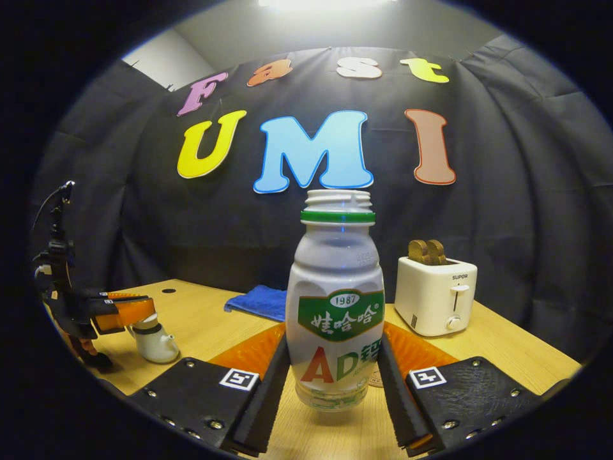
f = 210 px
the spot at pixel (312, 105) camera range	0.560m
the spot at pixel (238, 308) depth (from camera)	0.478m
the spot at pixel (470, 135) depth (from camera)	0.432m
the spot at pixel (375, 202) camera range	0.511m
